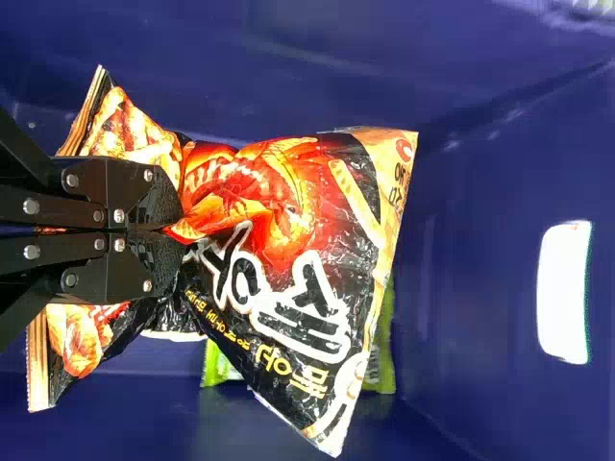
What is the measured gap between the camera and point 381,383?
0.30 metres

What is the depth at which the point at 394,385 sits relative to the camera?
0.976ft

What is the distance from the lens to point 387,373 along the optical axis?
299 millimetres

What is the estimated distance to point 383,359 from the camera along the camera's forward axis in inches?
11.87

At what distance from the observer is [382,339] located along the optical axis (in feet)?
1.00

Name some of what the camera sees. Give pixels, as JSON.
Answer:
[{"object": "snack bag", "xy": [299, 251]}]

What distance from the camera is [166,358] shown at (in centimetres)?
29.4
